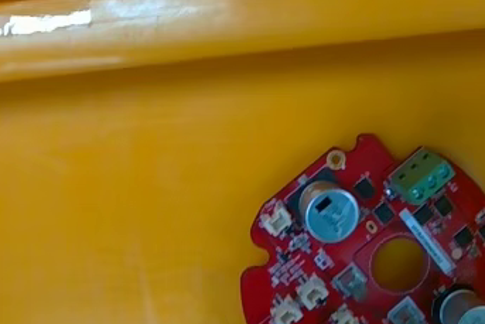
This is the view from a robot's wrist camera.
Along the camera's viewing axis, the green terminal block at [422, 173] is 6.7 inches out.
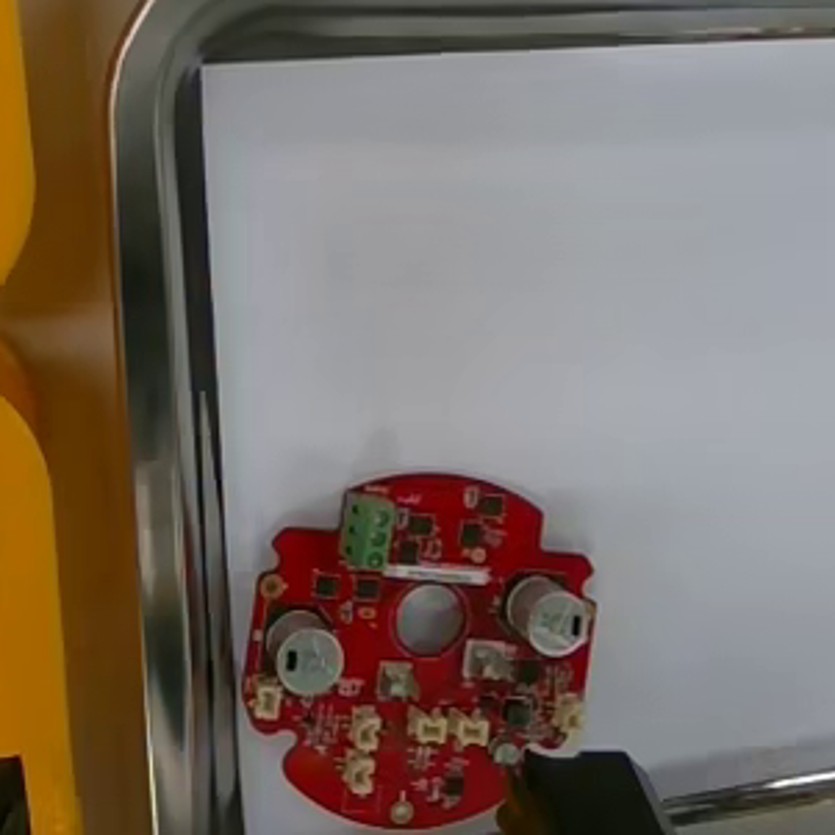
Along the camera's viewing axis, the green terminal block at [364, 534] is 10.7 inches out.
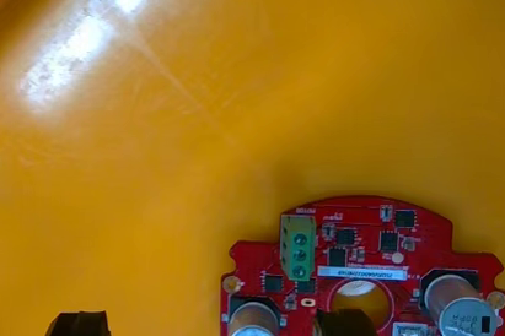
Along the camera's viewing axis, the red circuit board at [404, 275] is 6.1 inches out.
